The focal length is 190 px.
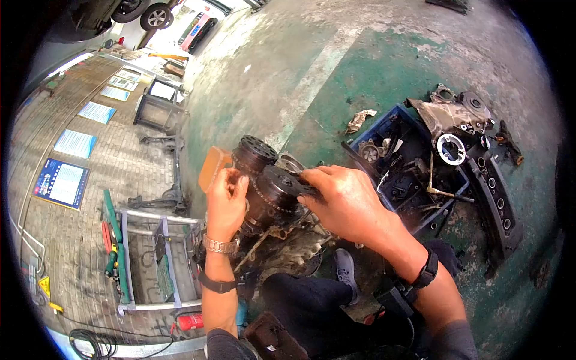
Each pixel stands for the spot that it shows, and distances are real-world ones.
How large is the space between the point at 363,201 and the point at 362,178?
3.2 centimetres

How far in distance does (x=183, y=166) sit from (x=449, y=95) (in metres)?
2.657

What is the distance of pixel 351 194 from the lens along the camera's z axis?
0.200 meters

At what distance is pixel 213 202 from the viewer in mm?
269

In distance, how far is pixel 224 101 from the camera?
1749 millimetres

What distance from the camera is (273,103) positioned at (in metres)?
1.238

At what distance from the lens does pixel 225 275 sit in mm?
281

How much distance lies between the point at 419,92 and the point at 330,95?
0.496m

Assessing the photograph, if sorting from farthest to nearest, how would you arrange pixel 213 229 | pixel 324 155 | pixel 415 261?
1. pixel 324 155
2. pixel 213 229
3. pixel 415 261

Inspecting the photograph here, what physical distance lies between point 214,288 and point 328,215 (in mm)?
241

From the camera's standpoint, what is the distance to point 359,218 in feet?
0.641

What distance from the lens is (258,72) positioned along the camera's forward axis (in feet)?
4.906

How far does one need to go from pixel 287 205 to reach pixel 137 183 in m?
2.085

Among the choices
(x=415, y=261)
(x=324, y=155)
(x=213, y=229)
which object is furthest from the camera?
(x=324, y=155)

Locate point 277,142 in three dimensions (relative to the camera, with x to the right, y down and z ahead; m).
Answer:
(-0.073, -0.261, 1.142)

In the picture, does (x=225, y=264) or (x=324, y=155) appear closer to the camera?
(x=225, y=264)

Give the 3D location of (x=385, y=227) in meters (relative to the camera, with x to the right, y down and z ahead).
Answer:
(0.114, 0.051, 0.193)

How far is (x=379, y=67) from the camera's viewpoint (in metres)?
0.785

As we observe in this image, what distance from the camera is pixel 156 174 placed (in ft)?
6.237

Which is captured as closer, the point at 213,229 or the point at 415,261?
the point at 415,261

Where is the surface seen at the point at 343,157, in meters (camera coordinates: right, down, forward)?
(0.253, -0.122, 0.819)

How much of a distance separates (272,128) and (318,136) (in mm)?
384
